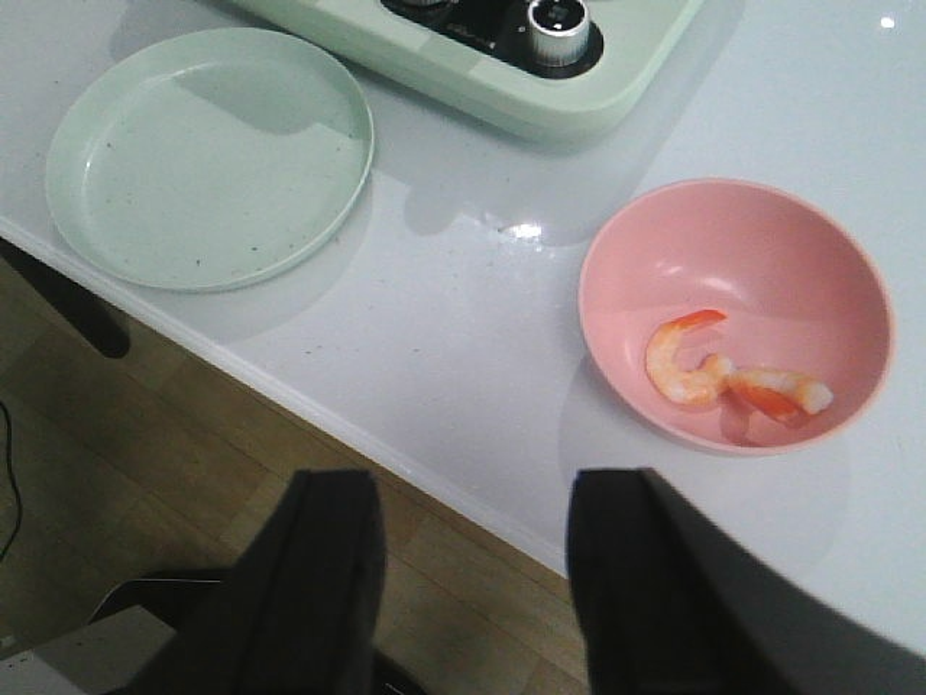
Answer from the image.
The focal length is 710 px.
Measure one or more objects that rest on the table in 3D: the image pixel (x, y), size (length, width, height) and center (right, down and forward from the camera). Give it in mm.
1. pink bowl: [795, 291]; [132, 113, 56]; [125, -15, 348] mm
2. light green plate: [220, 158]; [175, 173, 19]; [-145, -113, 418] mm

